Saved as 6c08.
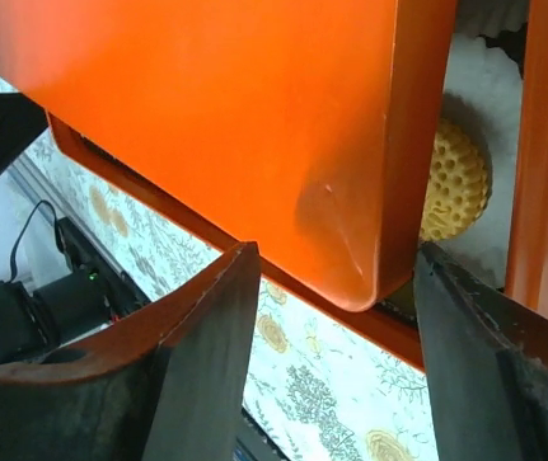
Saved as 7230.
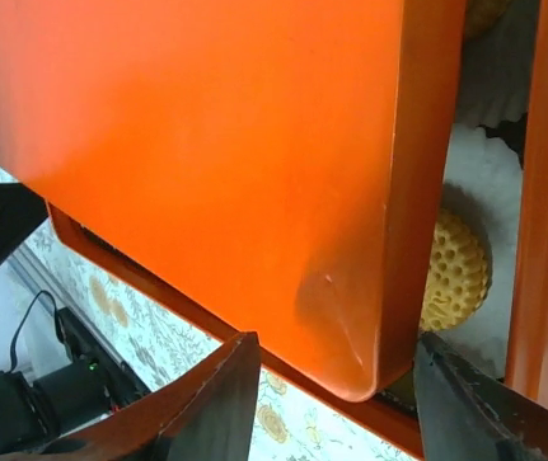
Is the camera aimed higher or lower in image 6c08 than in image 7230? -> Lower
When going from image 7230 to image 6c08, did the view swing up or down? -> Down
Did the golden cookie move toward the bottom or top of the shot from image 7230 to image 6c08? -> Top
